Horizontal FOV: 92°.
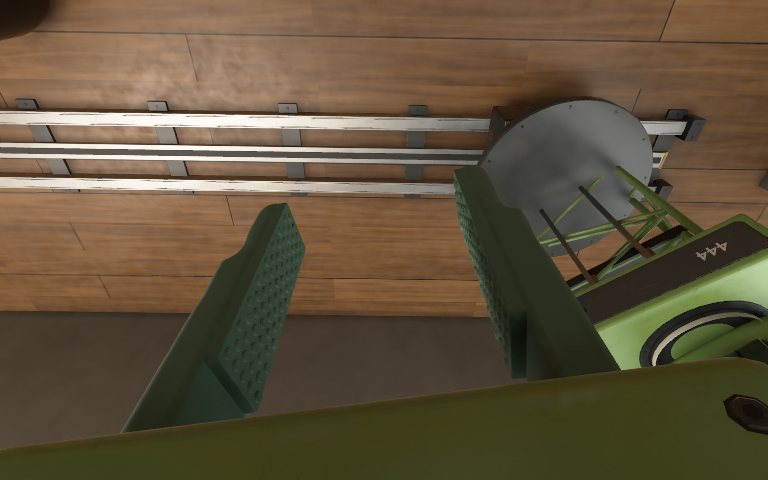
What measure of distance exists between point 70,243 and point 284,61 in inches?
45.99

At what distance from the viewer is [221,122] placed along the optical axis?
1169mm

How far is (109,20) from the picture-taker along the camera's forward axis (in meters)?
1.049

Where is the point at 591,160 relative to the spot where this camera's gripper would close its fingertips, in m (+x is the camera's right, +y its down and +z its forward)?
(0.567, -0.201, 0.858)

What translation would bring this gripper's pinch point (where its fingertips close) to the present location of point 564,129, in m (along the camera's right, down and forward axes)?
(0.471, -0.271, 0.811)

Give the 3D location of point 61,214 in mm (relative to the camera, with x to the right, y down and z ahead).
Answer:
(-1228, -97, 1408)

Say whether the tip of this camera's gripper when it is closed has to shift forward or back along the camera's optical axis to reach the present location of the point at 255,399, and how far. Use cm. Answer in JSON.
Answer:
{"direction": "back", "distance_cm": 5.5}

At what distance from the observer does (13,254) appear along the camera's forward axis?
151.5 centimetres

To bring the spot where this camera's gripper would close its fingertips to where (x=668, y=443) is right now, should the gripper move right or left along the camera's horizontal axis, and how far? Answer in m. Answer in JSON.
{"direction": "right", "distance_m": 0.032}

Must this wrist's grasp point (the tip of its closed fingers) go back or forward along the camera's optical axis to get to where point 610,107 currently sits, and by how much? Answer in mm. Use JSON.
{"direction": "forward", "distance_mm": 779}

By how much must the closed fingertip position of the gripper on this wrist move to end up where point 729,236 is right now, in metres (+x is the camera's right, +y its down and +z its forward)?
(0.459, 0.010, 0.342)

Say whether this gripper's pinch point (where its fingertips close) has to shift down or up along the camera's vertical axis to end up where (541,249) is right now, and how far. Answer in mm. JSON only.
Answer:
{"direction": "down", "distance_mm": 17}

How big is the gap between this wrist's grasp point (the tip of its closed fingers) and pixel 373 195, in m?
1.220

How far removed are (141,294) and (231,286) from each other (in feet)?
6.126

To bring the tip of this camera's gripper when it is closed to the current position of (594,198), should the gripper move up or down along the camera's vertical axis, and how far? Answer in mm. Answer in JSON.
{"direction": "up", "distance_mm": 95}

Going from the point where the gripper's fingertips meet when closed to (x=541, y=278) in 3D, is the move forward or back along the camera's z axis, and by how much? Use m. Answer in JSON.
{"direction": "back", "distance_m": 0.069}

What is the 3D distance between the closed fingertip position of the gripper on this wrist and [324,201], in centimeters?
125.1

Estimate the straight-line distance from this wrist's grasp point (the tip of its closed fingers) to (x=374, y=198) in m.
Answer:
1.226

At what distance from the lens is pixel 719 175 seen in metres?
1.306

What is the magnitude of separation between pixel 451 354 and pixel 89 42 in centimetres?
161.3
